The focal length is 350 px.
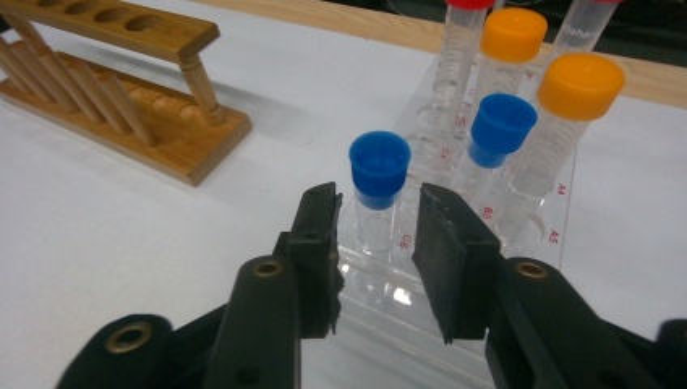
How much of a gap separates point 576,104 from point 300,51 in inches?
11.50

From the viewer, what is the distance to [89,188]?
252 millimetres

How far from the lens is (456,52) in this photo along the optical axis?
16.2 cm

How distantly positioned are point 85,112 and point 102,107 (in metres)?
0.037

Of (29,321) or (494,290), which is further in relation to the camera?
(29,321)

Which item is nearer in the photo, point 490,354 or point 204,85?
point 490,354

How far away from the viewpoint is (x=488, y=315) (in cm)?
7.5

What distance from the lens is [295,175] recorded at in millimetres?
247

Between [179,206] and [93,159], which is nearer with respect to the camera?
[179,206]

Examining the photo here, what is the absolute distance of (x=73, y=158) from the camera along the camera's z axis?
0.273 meters

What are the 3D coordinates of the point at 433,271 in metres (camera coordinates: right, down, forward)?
(0.023, 0.020, 0.089)

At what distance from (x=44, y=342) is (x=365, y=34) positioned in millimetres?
382

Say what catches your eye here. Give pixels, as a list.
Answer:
- clear plastic rack [422,315]
- empty wooden tube rack [122,76]

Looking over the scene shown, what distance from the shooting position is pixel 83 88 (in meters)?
0.230

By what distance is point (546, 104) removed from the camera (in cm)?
10.9

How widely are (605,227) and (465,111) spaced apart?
0.388 ft

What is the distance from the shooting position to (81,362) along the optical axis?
0.050 metres

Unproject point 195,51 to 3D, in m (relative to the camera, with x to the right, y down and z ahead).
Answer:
(-0.087, -0.084, 0.207)
